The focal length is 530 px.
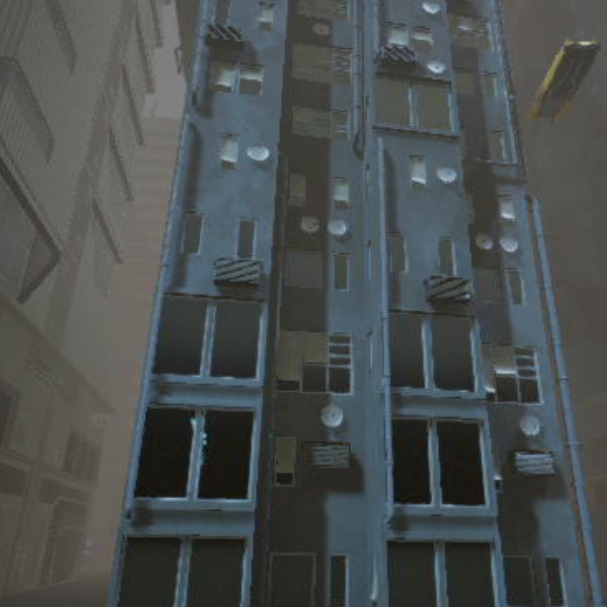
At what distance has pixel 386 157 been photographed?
1718 cm

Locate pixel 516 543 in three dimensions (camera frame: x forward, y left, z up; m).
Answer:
(13.94, -5.91, -6.64)

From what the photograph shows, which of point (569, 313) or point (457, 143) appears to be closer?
point (457, 143)

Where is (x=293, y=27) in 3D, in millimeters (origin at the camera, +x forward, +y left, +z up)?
(21354, 316, 10711)

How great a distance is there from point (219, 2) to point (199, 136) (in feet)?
20.1

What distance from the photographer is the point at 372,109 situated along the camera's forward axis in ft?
58.6

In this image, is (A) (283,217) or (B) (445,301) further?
(A) (283,217)

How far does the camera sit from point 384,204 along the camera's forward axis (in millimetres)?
15977

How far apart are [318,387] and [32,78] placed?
21.1 meters

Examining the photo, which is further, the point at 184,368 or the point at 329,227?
the point at 329,227

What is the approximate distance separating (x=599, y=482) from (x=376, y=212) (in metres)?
24.4

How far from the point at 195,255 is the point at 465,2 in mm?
16993

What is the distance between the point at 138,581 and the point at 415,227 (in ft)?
39.2

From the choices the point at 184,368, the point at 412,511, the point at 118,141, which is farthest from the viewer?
the point at 118,141

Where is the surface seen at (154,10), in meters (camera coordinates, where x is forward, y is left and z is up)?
(50.59, 13.36, 26.45)

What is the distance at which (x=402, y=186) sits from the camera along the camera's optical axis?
1679 cm

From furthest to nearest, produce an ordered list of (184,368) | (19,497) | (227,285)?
(19,497) > (227,285) > (184,368)

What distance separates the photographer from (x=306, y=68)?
20.6 metres

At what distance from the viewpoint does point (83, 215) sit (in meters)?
33.8

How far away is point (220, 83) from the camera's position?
58.3 feet

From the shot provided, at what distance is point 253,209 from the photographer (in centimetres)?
1583

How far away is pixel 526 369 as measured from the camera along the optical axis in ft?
53.6

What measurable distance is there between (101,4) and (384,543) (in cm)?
3658
